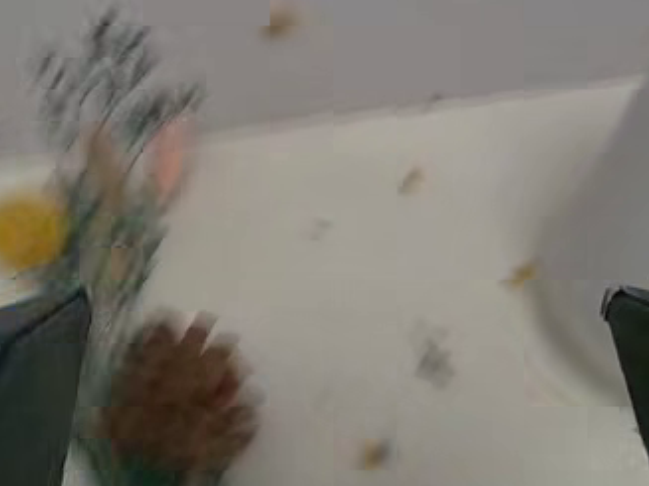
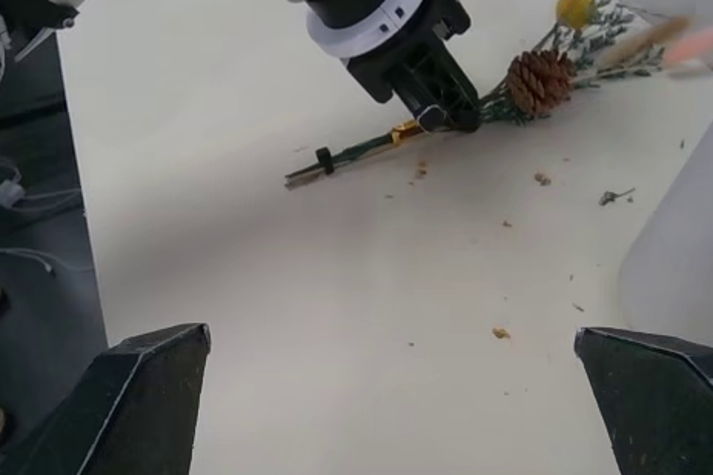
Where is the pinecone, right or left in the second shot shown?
right

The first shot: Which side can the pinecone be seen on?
left

